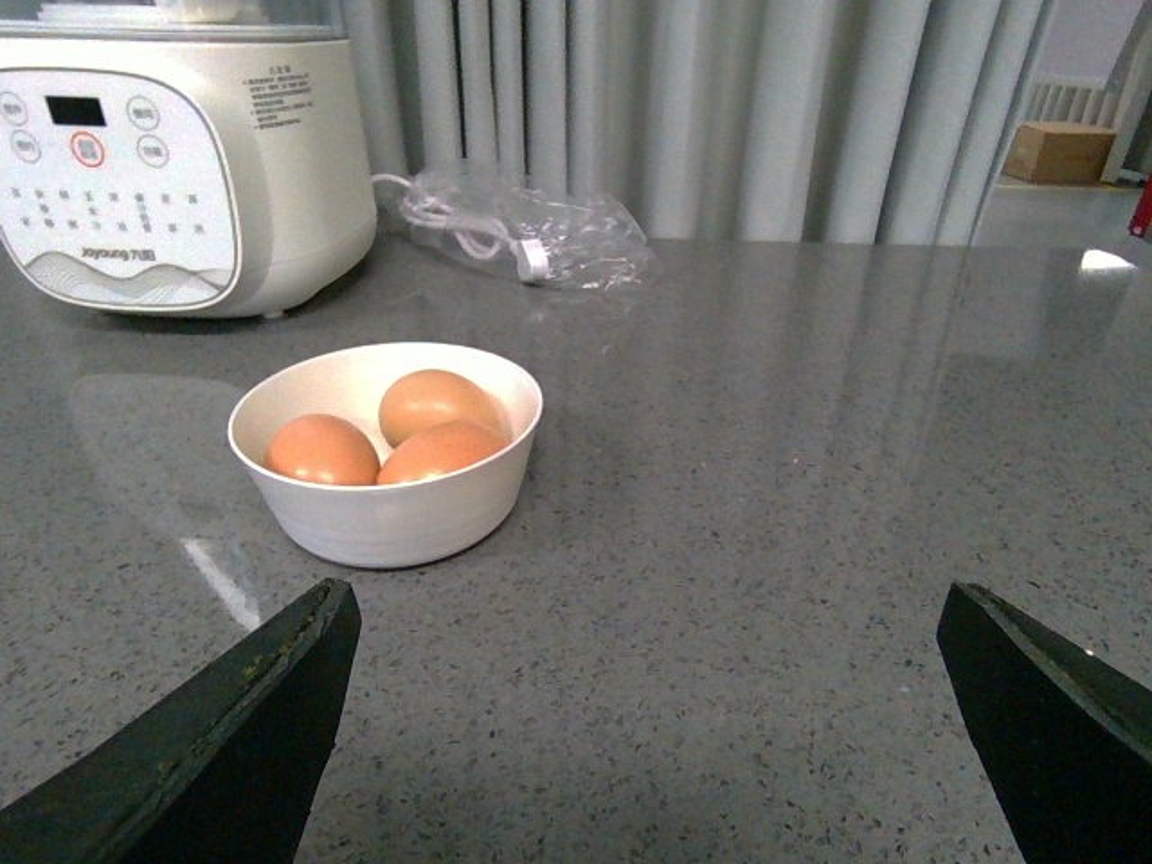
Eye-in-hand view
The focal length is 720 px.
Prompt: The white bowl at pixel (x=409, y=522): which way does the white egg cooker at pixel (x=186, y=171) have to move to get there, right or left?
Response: Right

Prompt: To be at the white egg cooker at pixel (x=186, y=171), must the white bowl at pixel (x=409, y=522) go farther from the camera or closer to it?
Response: Farther

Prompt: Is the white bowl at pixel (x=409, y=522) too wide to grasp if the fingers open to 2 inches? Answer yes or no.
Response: Yes

